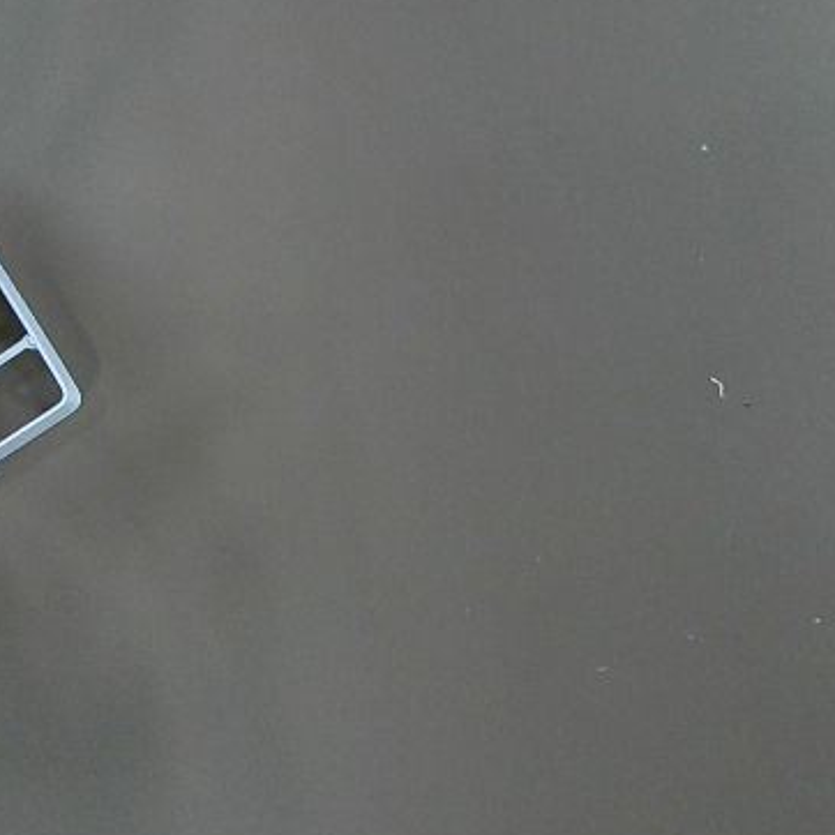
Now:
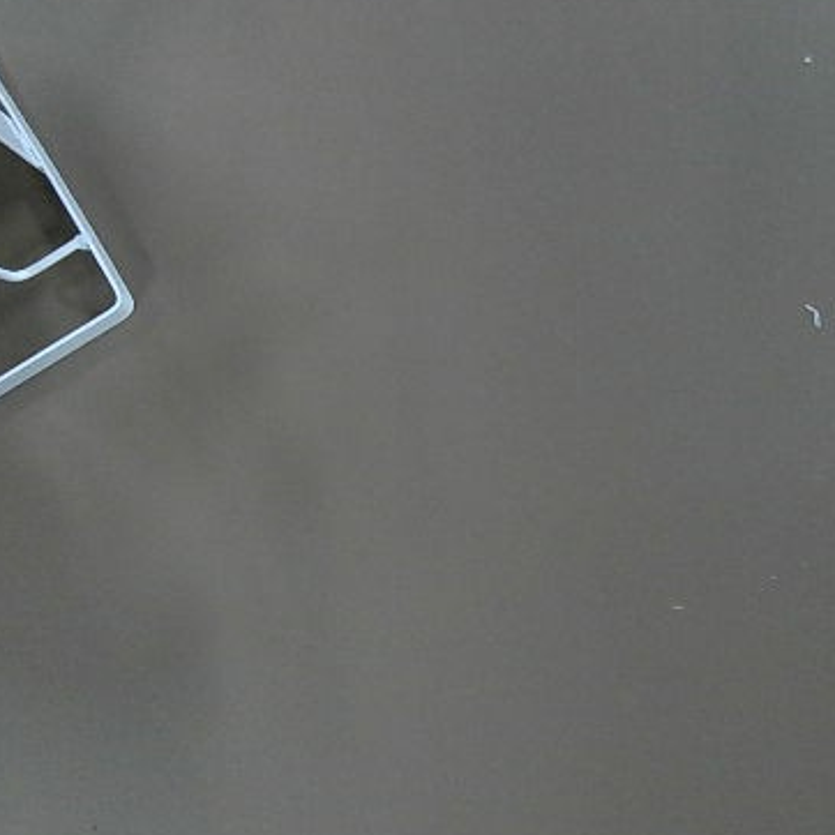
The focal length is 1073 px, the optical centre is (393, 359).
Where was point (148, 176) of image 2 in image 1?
[92, 276]
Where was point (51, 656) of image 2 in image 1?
[10, 736]
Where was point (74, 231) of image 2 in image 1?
[23, 332]
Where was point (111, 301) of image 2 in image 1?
[59, 395]
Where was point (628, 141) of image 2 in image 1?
[540, 229]
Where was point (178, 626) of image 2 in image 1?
[129, 703]
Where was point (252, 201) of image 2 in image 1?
[190, 297]
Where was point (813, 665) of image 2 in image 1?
[731, 720]
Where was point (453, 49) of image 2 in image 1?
[374, 148]
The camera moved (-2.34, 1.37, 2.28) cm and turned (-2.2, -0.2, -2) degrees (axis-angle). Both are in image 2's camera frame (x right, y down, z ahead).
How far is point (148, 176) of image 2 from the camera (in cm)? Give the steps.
Match in image 1: (92, 276)
Lens distortion: small
Corrected for the turn = (92, 276) rotated by (2.2, 0.2, 2) degrees = (99, 224)
Shift in x = 99 - 148 = -49 px
Pixels from centre = 99 - 393 = -294 px
Depth = (focal length * move right - pixels from centre * move ahead) / shift = (1073 * (-2.34) - (-294) * 2.28) / (-49) = (-2510.82 - (-670.32)) / (-49) = -1840.5 / (-49) = 37.6 cm
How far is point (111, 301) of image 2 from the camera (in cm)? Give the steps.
Match in image 1: (59, 395)
Lens distortion: small
Corrected for the turn = (59, 395) rotated by (2.2, 0.2, 2) degrees = (63, 342)
Shift in x = 63 - 111 = -48 px
Pixels from centre = 63 - 393 = -330 px
Depth = (focal length * move right - pixels from centre * move ahead) / shift = (1073 * (-2.34) - (-330) * 2.28) / (-48) = (-2510.82 - (-752.4)) / (-48) = -1758.42 / (-48) = 36.6 cm
